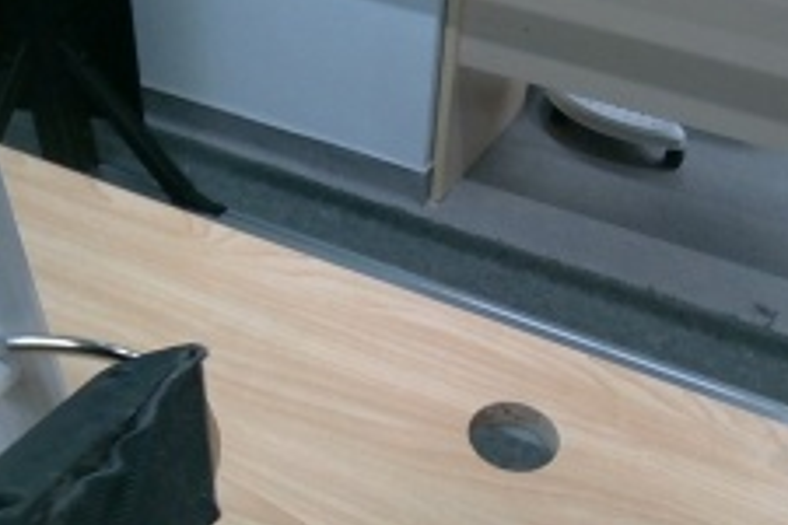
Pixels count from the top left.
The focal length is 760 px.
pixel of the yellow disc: No yellow disc visible.
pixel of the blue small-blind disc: Blue small-blind disc not found.
estimated width of the small dark round disc: 4.8 centimetres.
